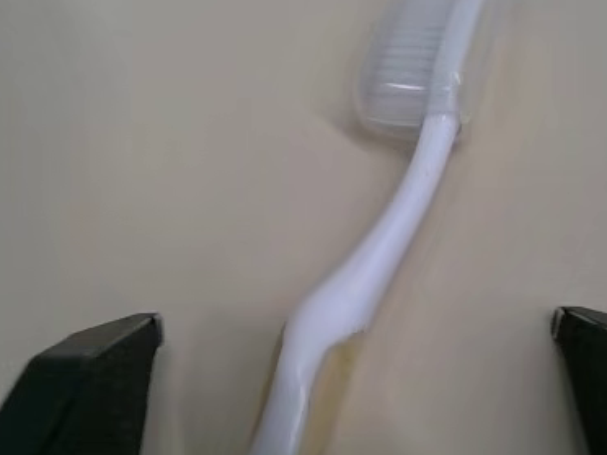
Input: Estimate the distance from the camera to the white toothbrush at (382,240).
Output: 9.6 centimeters.
Input: Distance of point (359,401) from the lens?
Output: 9.5 centimeters.
Input: If I'm looking through this camera, how far away is point (449,297)?
Output: 10.1 centimeters.
